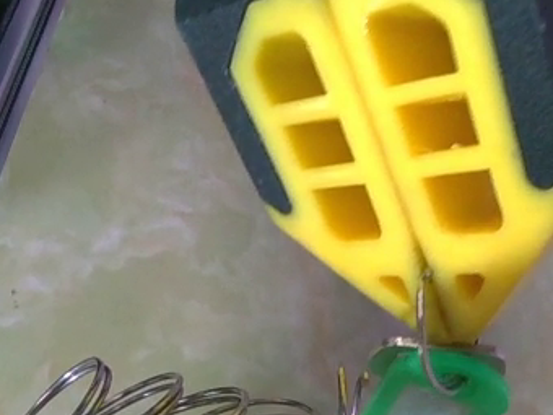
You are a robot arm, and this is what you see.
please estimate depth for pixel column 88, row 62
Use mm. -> 342 mm
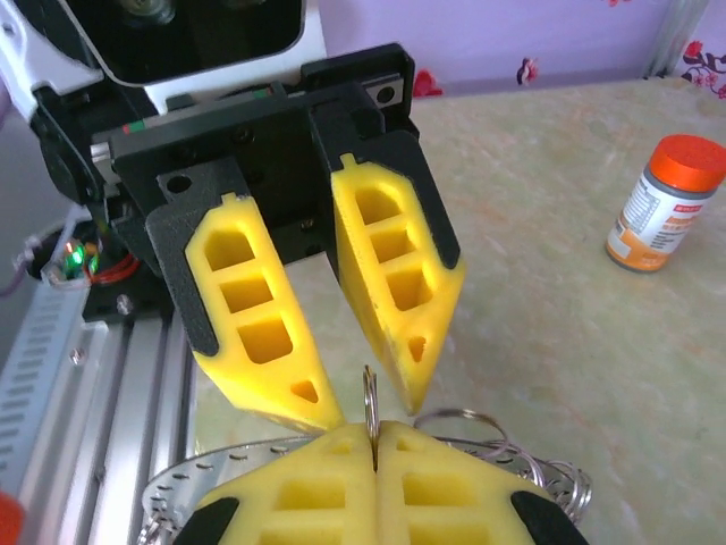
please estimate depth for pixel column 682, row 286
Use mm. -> 381 mm
